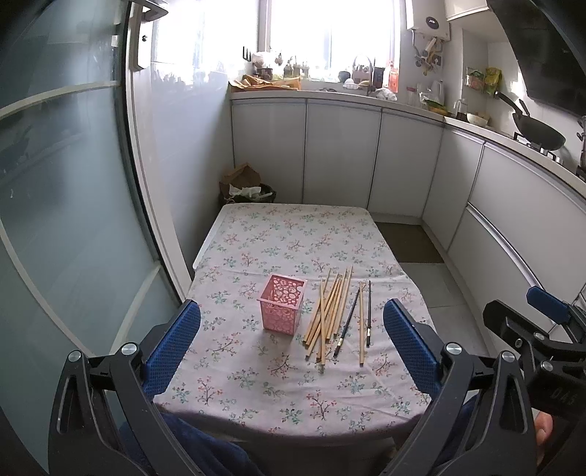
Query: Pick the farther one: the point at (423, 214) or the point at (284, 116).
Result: The point at (423, 214).
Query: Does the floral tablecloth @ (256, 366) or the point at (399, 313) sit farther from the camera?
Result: The floral tablecloth @ (256, 366).
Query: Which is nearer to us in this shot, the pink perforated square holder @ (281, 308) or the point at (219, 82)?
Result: The pink perforated square holder @ (281, 308).
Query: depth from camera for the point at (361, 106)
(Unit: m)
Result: Around 0.983 metres.
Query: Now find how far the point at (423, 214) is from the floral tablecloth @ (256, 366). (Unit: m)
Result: Around 1.372 metres.
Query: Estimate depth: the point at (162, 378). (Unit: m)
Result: Around 0.067 metres.
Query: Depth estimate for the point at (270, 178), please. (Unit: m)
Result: Around 1.254 metres.
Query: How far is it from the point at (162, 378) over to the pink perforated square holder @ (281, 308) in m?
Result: Around 0.338 metres.
